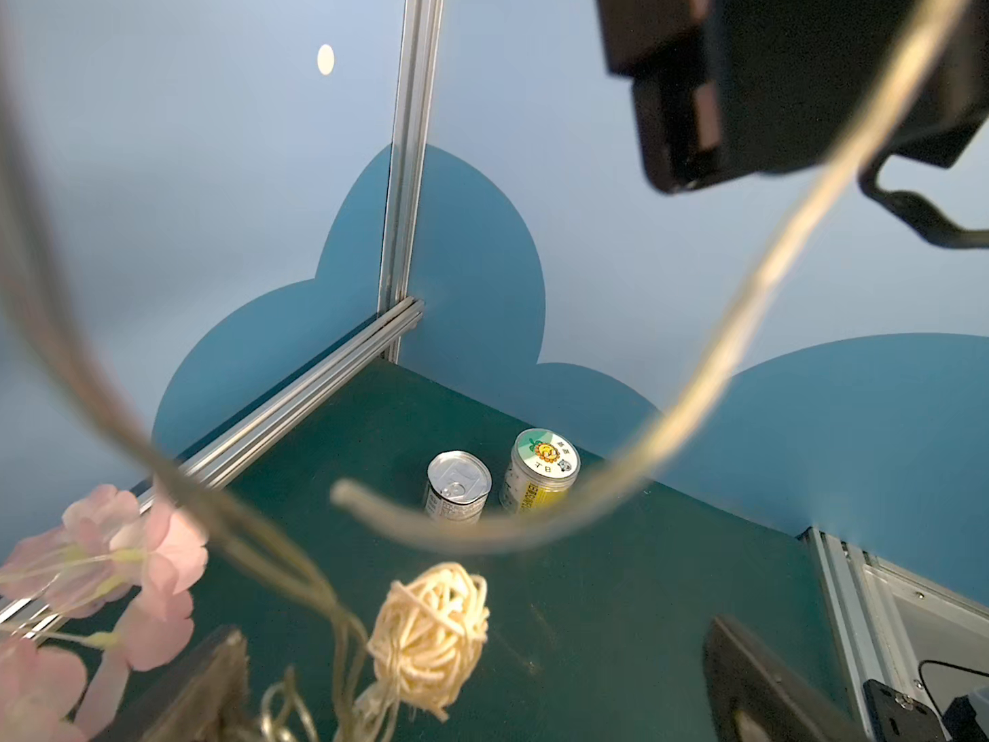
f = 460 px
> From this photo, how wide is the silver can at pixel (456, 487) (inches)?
2.9 inches.
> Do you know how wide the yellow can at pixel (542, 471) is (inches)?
3.1 inches.
